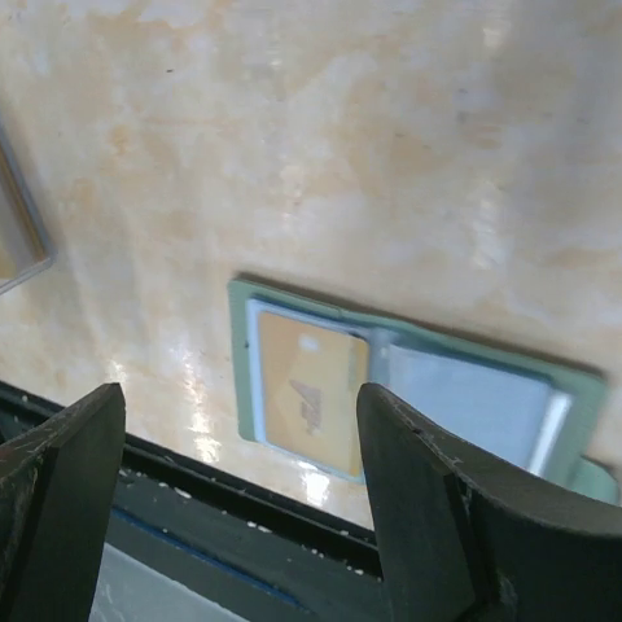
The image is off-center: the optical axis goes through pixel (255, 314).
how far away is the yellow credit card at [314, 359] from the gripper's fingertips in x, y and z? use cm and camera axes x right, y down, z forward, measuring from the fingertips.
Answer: (3.1, 0.0, 10.7)
